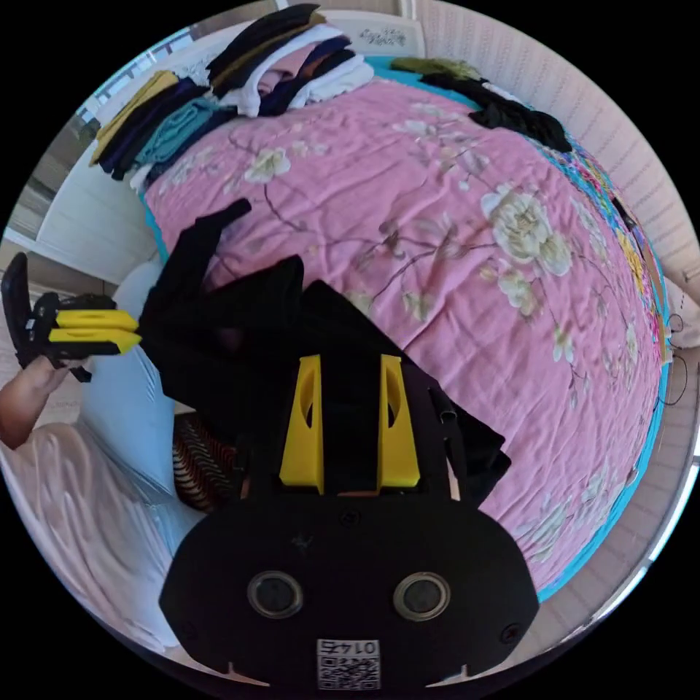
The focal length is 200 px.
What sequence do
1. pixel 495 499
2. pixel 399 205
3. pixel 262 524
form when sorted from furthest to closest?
pixel 399 205, pixel 495 499, pixel 262 524

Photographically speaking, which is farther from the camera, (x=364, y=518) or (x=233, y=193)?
(x=233, y=193)

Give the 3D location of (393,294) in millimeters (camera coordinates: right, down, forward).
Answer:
(40, -60, 186)

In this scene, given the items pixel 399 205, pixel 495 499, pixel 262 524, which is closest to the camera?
pixel 262 524

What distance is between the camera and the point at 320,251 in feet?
0.64

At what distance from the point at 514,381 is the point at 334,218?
0.26 meters

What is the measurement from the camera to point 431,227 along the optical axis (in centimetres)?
19.3

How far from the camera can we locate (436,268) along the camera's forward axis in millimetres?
186

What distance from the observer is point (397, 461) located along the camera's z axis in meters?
0.06

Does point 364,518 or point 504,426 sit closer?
point 364,518

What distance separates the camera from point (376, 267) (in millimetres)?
190

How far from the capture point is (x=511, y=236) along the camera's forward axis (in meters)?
0.19

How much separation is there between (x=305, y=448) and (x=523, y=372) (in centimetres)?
21.6

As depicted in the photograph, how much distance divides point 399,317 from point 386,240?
0.283 feet

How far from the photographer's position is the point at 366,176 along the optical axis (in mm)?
204

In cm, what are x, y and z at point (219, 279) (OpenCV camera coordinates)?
(-15.2, -8.9, 19.7)

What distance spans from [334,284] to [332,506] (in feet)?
0.60

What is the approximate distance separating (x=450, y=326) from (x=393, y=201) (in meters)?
0.16

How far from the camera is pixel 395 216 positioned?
0.642 feet

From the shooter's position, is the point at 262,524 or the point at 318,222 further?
the point at 318,222

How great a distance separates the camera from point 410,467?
6.1 centimetres

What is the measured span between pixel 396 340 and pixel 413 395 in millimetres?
99

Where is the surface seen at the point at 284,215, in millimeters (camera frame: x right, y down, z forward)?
(-80, -168, 202)
